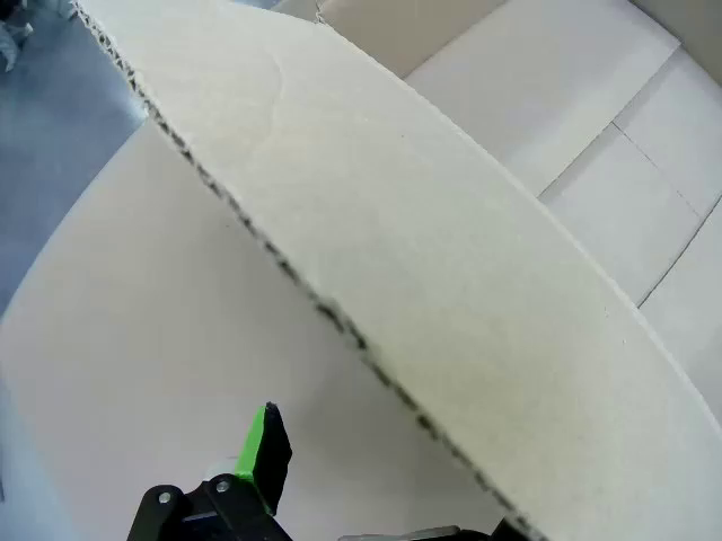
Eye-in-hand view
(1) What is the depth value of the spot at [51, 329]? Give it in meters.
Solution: It's roughly 0.312 m from the lens.
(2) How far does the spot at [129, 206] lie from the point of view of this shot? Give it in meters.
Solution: Depth: 0.303 m.
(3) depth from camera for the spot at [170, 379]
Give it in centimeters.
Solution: The camera is 27.4 cm from the spot at [170, 379].
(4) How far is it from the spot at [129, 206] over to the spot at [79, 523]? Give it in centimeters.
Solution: The distance is about 31.9 cm.
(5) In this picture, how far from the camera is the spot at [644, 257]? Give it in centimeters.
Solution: The spot at [644, 257] sits about 21.5 cm away.
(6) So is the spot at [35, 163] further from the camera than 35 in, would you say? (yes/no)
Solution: Yes.
